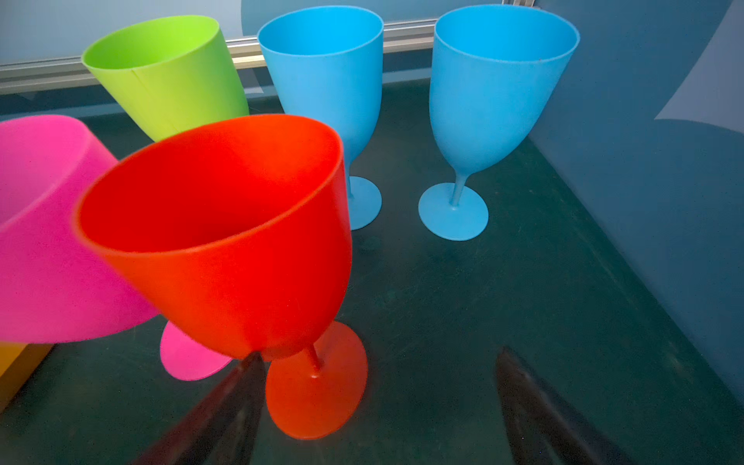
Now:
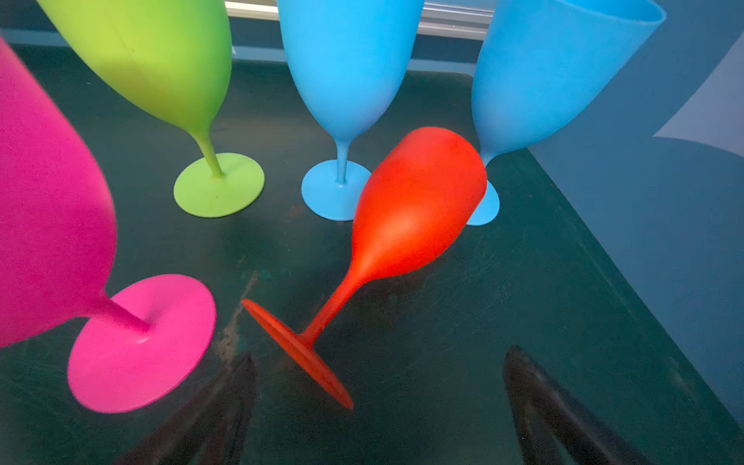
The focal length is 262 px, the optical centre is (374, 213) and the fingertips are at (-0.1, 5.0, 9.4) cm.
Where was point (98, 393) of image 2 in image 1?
[179, 367]
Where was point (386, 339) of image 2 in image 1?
[385, 327]
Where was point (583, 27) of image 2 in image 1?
[501, 74]
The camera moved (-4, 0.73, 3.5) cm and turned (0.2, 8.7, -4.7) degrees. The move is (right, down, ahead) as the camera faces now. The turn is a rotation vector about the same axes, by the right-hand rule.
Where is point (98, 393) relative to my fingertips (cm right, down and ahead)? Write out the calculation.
Match in image 1: (179, 367)
Lens distortion: small, but non-square pixels can throw off triangulation
Depth by eye ≈ 14.4 cm
Right of the camera ≈ -15.2 cm
Down from the camera ≈ 9.3 cm
Offset = (right, down, depth) - fingertips = (-15.2, 9.3, 14.4) - (-0.1, 5.0, 9.4) = (-15.1, 4.3, 5.0) cm
Between the fingers? no
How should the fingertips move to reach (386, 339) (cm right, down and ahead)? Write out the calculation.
Match in image 1: (385, 327)
Lens distortion: small
Corrected for the turn = (385, 327) rotated by (-0.2, -8.7, 4.7) degrees = (336, 328)
Parallax in x = 336 - 386 = -50 px
Pixels from centre = 336 - 374 = -38 px
Depth = (focal length · move right - pixels from centre · move ahead) / parallax = (262 · (-4) - (-38) · 3.5) / (-50) = (-1048 - (-133)) / (-50) = -915 / (-50) = 18.3 cm
Right of the camera ≈ 0.8 cm
Down from the camera ≈ 8.3 cm
Offset = (right, down, depth) - fingertips = (0.8, 8.3, 18.3) - (-0.1, 5.0, 9.4) = (0.9, 3.3, 8.9) cm
Between the fingers? no
